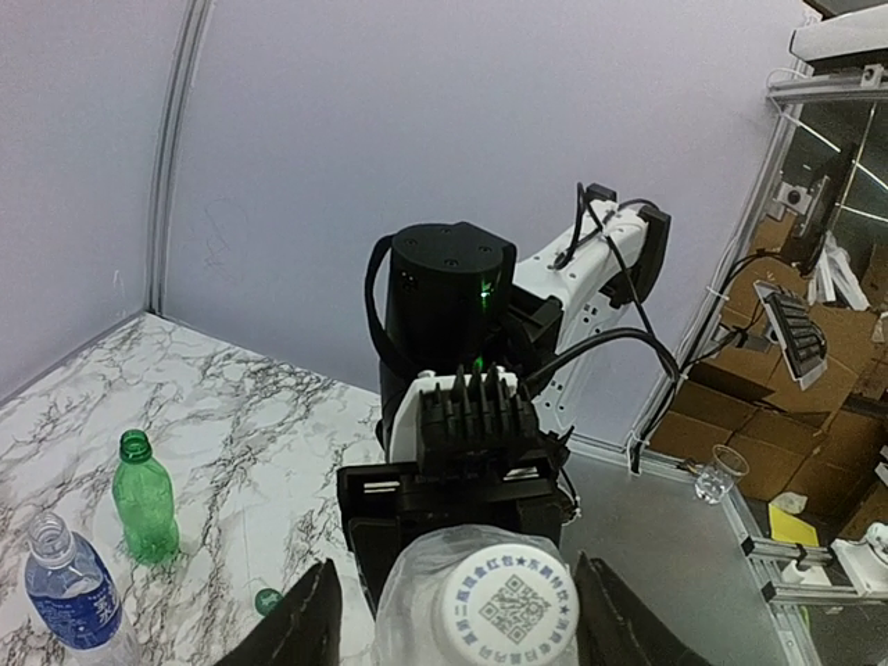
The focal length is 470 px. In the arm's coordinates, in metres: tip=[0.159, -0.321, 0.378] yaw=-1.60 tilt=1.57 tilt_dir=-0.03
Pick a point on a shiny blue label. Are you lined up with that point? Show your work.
Shiny blue label: pixel (85, 620)
Where the gripper would land if lowered vertically: (457, 585)
Offset right in the picture ≈ -0.187 m
Offset up in the picture ≈ 0.047 m, ignoring height (the point only appears below the landing spot because of the viewpoint)
Picture right, in the arm's axes = (cos(yaw), sin(yaw)) = (cos(-1.60), sin(-1.60)) = (-0.029, -1.000)
Picture up, in the arm's axes = (-sin(yaw), cos(yaw)) = (1.000, -0.029)
Move = offset right × picture right + offset up × picture up = -0.187 × (-0.029, -1.000) + 0.047 × (1.000, -0.029) = (0.052, 0.186) m
Goal = tip + move = (0.159, -0.321) + (0.052, 0.186) = (0.211, -0.135) m
Distance to move = √(0.052² + 0.186²) = 0.193 m
Lined up (within 0.02 m)? 0.193 ≥ 0.02, so no
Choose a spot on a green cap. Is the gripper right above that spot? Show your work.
Green cap: pixel (133, 440)
Where the gripper would land if lowered vertically: (457, 585)
Offset right in the picture ≈ -0.231 m
Offset up in the picture ≈ 0.210 m
Picture right, in the arm's axes = (cos(yaw), sin(yaw)) = (cos(-1.60), sin(-1.60)) = (-0.029, -1.000)
Picture up, in the arm's axes = (-sin(yaw), cos(yaw)) = (1.000, -0.029)
Move = offset right × picture right + offset up × picture up = -0.231 × (-0.029, -1.000) + 0.210 × (1.000, -0.029) = (0.217, 0.225) m
Goal = tip + move = (0.159, -0.321) + (0.217, 0.225) = (0.376, -0.096) m
Distance to move = √(0.217² + 0.225²) = 0.313 m
Lined up (within 0.02 m)? 0.313 ≥ 0.02, so no
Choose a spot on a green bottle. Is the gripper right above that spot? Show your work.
Green bottle: pixel (143, 486)
Where the gripper would land if lowered vertically: (457, 585)
Offset right in the picture ≈ -0.219 m
Offset up in the picture ≈ 0.198 m
Picture right, in the arm's axes = (cos(yaw), sin(yaw)) = (cos(-1.60), sin(-1.60)) = (-0.029, -1.000)
Picture up, in the arm's axes = (-sin(yaw), cos(yaw)) = (1.000, -0.029)
Move = offset right × picture right + offset up × picture up = -0.219 × (-0.029, -1.000) + 0.198 × (1.000, -0.029) = (0.204, 0.213) m
Goal = tip + move = (0.159, -0.321) + (0.204, 0.213) = (0.363, -0.108) m
Distance to move = √(0.204² + 0.213²) = 0.295 m
Lined up (within 0.02 m)? 0.295 ≥ 0.02, so no
